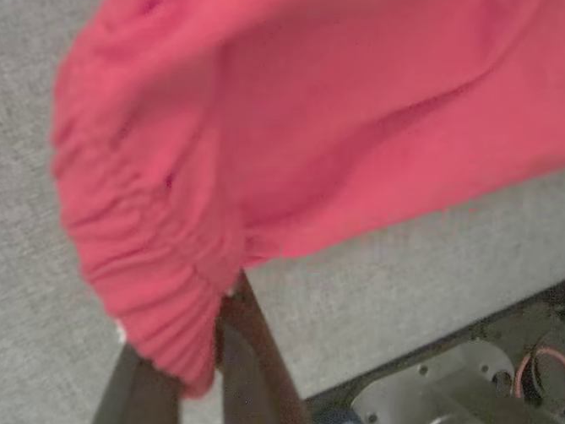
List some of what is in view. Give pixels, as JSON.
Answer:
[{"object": "elastic waistband", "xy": [139, 256]}]

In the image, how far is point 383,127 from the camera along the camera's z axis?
0.358 feet

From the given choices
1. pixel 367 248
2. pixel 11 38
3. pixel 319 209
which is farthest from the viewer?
pixel 367 248

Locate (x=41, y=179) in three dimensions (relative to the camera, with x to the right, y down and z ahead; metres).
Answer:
(-0.057, -0.008, 0.089)

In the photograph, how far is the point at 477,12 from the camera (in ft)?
0.364

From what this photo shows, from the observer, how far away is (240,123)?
9.4cm

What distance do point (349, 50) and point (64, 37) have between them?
0.215 feet

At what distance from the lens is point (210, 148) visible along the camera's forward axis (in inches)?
3.39

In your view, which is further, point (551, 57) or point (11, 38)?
point (551, 57)

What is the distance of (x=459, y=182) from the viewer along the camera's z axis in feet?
0.380

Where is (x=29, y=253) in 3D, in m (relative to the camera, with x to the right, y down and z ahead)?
(-0.062, 0.010, 0.092)

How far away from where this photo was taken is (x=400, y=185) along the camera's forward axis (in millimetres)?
111

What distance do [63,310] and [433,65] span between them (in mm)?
112

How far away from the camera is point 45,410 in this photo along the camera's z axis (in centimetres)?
10.6

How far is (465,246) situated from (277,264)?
64mm

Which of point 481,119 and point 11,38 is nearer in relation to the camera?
point 11,38

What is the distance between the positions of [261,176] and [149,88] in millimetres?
35

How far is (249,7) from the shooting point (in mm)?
82
